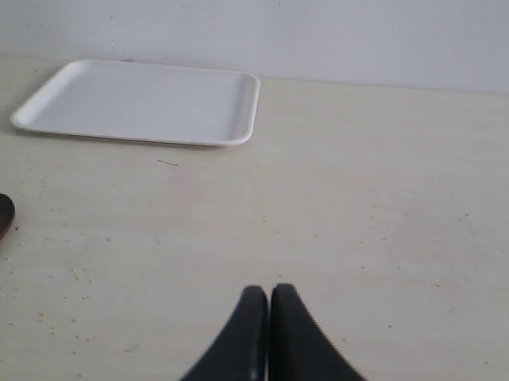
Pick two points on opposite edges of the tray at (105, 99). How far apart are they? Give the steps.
True size ≈ 26.0 cm
Opposite edges: (35, 93), (255, 111)
Size in pixels = √((255 − 35)² + (111 − 93)²) = 221 px
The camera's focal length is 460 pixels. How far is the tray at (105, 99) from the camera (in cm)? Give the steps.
Depth = focal length × true size ÷ size in pixels = 460 × 26.0 ÷ 221 = 54.1 cm
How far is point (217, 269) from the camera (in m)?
0.360
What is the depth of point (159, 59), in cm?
65.5
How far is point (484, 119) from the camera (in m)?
0.595
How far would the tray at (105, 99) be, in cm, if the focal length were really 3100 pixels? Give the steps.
Depth = focal length × true size ÷ size in pixels = 3100 × 26.0 ÷ 221 = 364.7 cm
